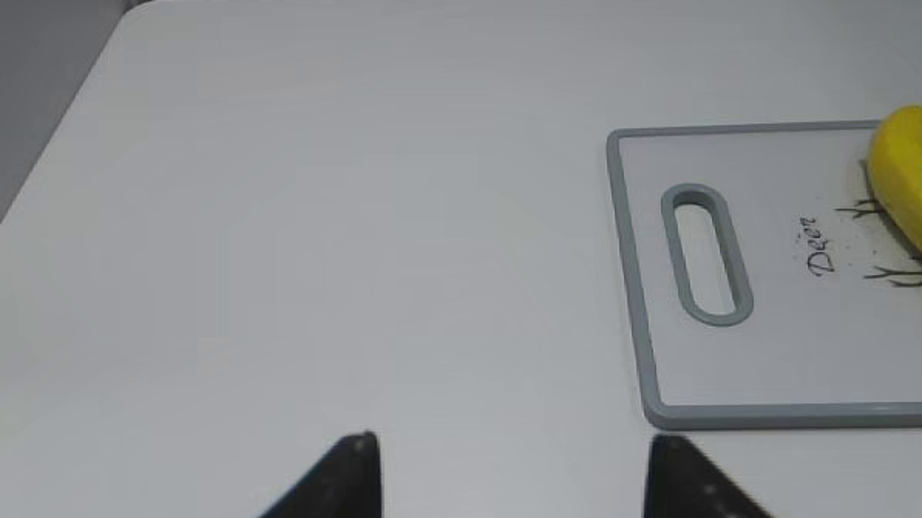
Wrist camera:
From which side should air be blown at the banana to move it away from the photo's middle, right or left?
left

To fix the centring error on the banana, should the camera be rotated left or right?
right

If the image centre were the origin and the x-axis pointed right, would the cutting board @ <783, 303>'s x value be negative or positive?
positive

